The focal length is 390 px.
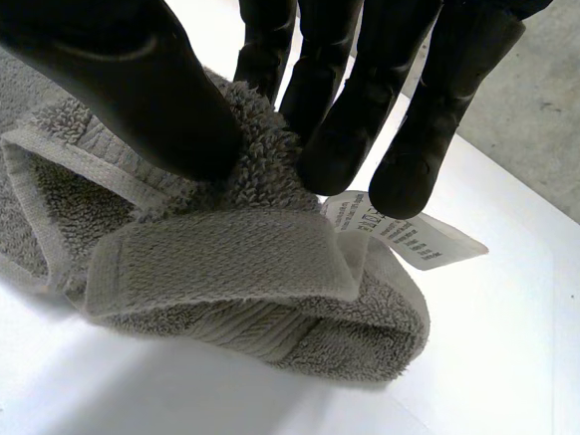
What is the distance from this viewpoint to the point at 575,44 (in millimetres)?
549

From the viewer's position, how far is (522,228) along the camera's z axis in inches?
19.23

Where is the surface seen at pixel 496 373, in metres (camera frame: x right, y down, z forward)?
(0.145, 0.110, 0.279)

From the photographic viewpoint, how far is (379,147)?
1.511 feet

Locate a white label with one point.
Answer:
(418, 237)

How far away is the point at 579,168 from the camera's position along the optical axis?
0.601 meters

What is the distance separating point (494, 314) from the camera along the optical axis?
326mm

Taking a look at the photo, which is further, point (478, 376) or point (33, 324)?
point (478, 376)

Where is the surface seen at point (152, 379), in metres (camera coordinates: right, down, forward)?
(-0.059, 0.070, 0.166)

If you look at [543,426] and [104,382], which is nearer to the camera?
[104,382]

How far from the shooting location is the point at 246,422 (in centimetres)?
17.4

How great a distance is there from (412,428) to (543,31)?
1.924 feet

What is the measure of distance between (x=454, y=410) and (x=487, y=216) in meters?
0.286

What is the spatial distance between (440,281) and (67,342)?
0.267 m

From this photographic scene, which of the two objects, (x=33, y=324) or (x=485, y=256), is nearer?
(x=33, y=324)

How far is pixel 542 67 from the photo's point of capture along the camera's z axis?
57.6 centimetres

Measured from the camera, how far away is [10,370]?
0.479ft

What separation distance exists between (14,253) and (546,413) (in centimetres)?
34.2
